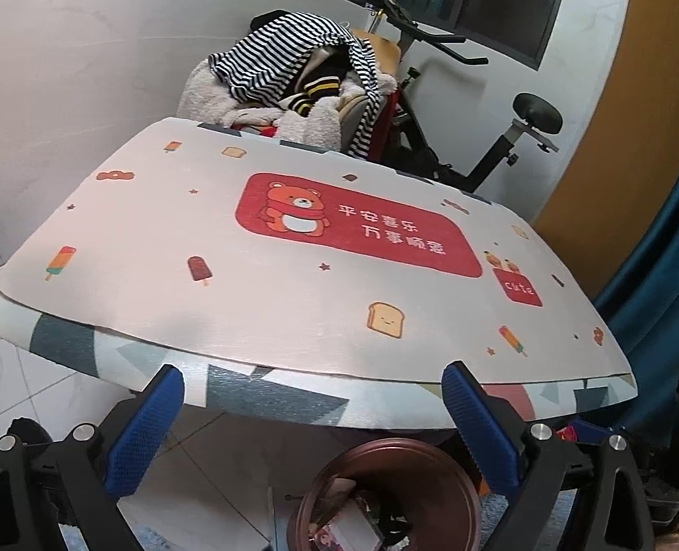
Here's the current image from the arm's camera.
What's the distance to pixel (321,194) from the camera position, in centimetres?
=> 50 cm
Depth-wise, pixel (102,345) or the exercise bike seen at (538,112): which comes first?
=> pixel (102,345)
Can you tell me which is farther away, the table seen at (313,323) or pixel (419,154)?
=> pixel (419,154)
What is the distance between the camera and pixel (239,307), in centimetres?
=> 29 cm
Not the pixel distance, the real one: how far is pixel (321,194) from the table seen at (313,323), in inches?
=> 10 in
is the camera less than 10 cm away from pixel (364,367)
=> no
